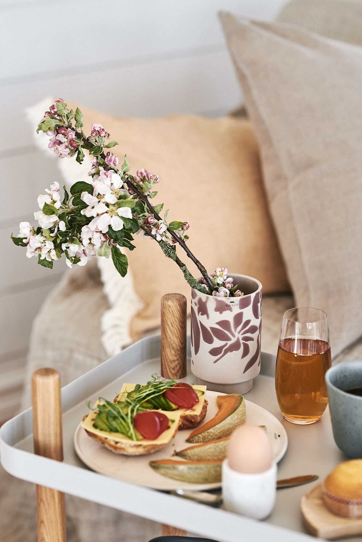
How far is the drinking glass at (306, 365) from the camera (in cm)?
163.4
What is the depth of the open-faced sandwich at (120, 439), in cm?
155.8
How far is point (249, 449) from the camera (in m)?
1.456
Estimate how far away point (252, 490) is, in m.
1.456
